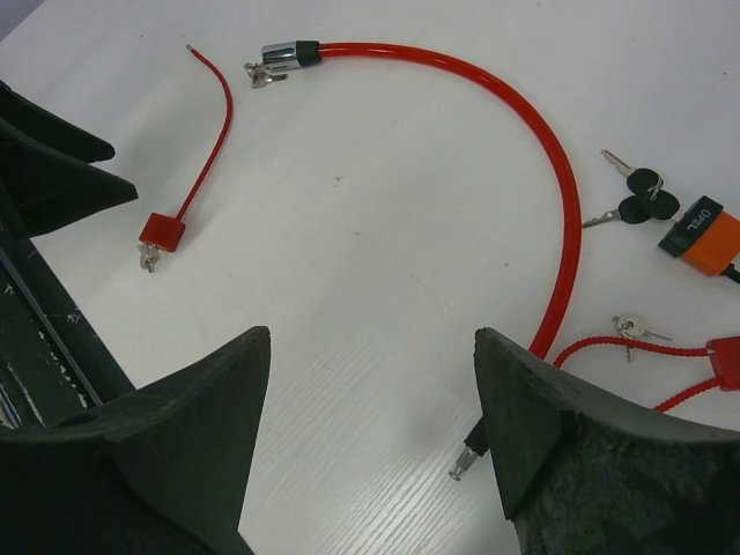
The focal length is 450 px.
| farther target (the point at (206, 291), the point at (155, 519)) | the point at (206, 291) |
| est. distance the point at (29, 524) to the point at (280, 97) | 47.7 cm |
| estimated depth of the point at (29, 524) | 5.1 cm |
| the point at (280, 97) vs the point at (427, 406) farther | the point at (280, 97) |
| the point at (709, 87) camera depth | 36.6 cm |
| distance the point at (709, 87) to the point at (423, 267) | 27.6 cm |
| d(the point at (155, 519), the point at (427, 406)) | 28.2 cm |
